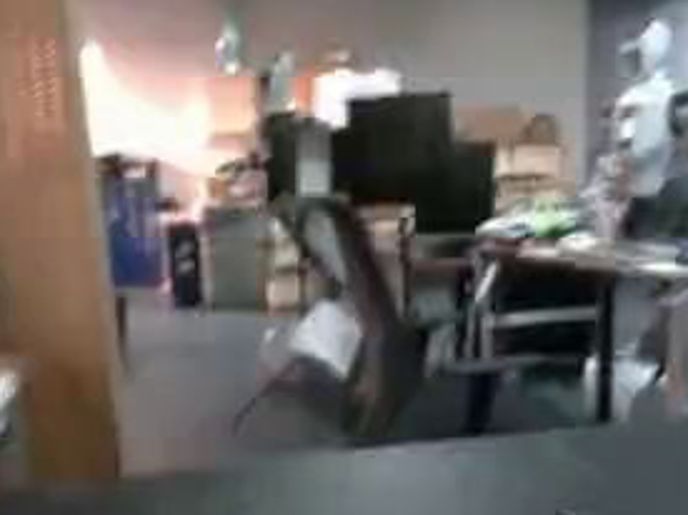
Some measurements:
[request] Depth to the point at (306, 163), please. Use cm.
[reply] 328.4 cm
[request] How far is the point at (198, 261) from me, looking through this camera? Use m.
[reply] 7.295 m
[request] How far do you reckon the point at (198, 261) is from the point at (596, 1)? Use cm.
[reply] 435.0 cm
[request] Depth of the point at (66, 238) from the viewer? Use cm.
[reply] 112.1 cm
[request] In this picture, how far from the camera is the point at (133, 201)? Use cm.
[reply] 752.0 cm
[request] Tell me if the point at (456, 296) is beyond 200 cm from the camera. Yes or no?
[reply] yes
